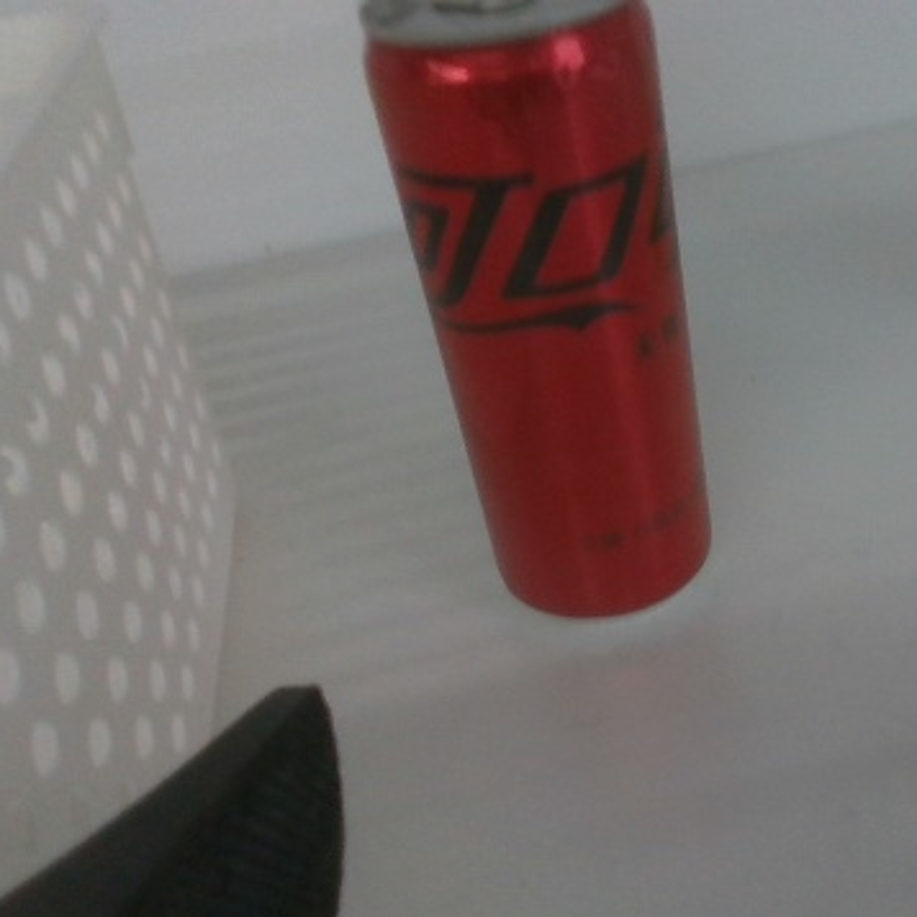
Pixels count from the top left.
Question: Can you confirm the jaws are lined up with the white perforated dustbin to within 2 inches?
A: Yes
B: No
Answer: B

Question: For the TCP to reach the red soda can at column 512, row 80, what translation is needed in the TCP frame?
A: 0.9 inches right, 2.4 inches up, 4.1 inches forward
B: 0.9 inches right, 2.4 inches down, 4.1 inches forward
C: 0.9 inches left, 2.4 inches up, 4.1 inches forward
D: 0.9 inches left, 2.4 inches down, 4.1 inches forward
Answer: C

Question: If the hand keeps moving straight where it points, how far until the fingertips are level with the white perforated dustbin?
A: 4.5 inches
B: 1.7 inches
C: 7.4 inches
D: 2.8 inches
Answer: D

